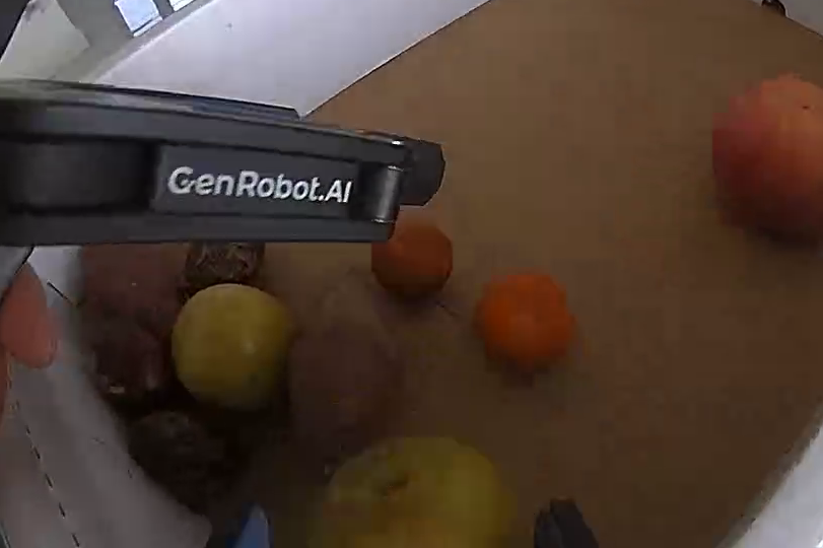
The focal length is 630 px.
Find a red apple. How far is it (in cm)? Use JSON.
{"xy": [784, 150], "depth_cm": 19.6}
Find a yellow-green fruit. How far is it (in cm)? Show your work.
Position in the image: (232, 333)
Edge pixels: (216, 404), (243, 285)
Apparent span = √((243 - 216)² + (404 - 285)²) = 122 px
Physical span ≈ 4.2 cm
Depth = focal length × physical span / apparent span = 630 × 4.2 / 122 = 21.7 cm
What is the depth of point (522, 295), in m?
0.208
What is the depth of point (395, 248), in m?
0.234
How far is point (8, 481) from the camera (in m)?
0.130
